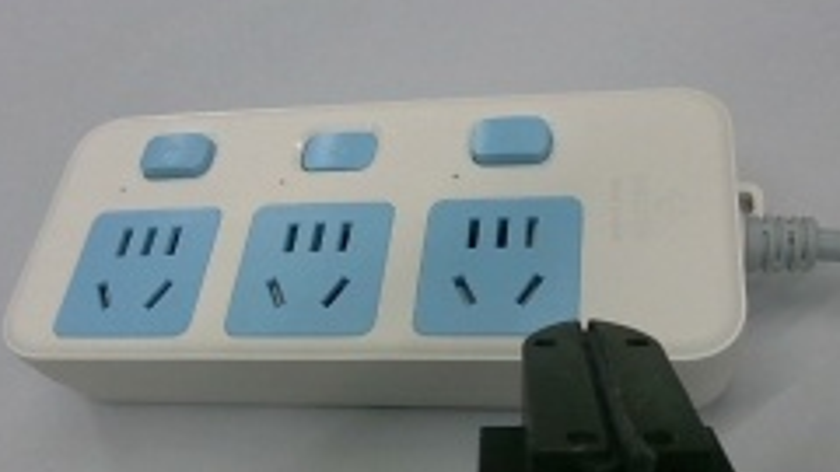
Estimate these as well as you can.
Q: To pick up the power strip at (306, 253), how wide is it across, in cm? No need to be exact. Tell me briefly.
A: The real-world width of the power strip at (306, 253) is close to 7 cm.
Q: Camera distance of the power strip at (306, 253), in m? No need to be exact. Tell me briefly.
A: The power strip at (306, 253) appears at a camera distance of 0.17 m.
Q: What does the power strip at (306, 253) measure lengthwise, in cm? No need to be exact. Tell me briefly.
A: In real life, the power strip at (306, 253) is about 17 cm long.
